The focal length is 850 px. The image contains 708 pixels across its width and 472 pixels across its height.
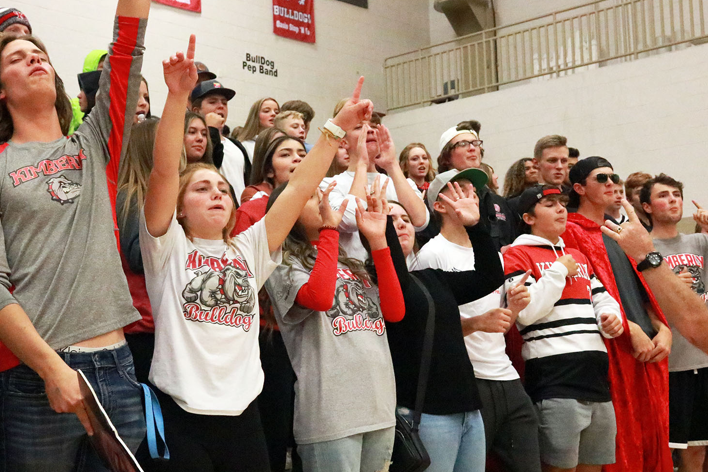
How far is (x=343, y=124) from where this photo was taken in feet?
9.07

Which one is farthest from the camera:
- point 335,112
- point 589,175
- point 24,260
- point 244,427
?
point 589,175

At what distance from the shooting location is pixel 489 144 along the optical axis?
10065 mm

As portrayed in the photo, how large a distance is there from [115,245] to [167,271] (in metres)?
0.36

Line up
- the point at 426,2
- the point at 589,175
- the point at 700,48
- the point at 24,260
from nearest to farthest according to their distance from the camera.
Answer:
the point at 24,260, the point at 589,175, the point at 700,48, the point at 426,2

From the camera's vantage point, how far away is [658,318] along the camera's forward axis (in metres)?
4.17

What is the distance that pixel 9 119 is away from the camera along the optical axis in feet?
7.12

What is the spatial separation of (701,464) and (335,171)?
2365 mm

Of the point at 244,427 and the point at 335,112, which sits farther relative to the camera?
the point at 335,112

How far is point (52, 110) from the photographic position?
2186 mm

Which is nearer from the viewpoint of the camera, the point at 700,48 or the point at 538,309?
the point at 538,309

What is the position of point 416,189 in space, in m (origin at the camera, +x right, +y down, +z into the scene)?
(0.35, -0.26, 4.73)

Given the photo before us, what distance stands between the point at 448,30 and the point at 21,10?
21.2 ft

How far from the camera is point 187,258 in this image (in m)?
2.48

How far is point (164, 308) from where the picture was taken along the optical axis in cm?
240

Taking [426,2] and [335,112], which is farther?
[426,2]

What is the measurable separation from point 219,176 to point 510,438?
1575mm

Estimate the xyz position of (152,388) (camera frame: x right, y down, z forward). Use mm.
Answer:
(-583, 441, 2428)

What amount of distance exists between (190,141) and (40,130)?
1274 mm

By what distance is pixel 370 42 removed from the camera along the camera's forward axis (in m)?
11.6

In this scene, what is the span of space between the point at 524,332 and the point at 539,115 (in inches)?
248

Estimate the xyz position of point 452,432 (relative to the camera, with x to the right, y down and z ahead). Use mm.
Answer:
(351, 703, 3051)

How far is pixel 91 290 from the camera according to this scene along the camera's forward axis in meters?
1.99
